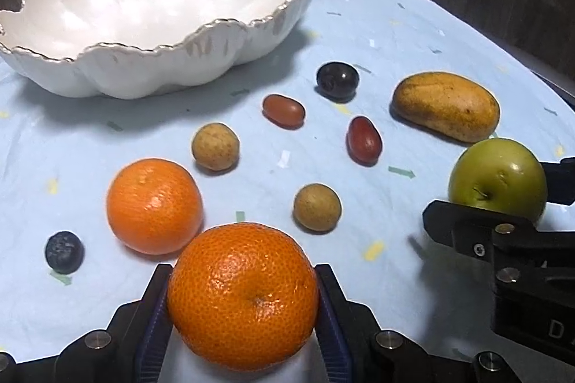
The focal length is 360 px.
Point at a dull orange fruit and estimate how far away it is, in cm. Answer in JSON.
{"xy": [241, 294], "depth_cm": 9.1}
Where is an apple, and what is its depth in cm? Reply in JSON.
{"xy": [495, 174], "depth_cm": 11.5}
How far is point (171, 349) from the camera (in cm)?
13.1
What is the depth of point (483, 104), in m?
0.182
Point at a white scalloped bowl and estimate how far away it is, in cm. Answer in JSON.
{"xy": [138, 25], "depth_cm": 32.2}
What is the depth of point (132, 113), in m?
0.236
